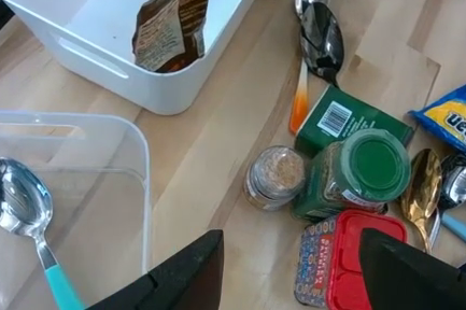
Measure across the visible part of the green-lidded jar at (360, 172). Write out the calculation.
True span ~ 6.7 cm
Edge pixels: (307, 179), (410, 166)
Span in pixels = sqrt((410 - 307)**2 + (179 - 166)**2) = 104 px
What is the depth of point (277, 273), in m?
0.28
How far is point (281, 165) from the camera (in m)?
0.24
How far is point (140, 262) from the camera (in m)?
0.26
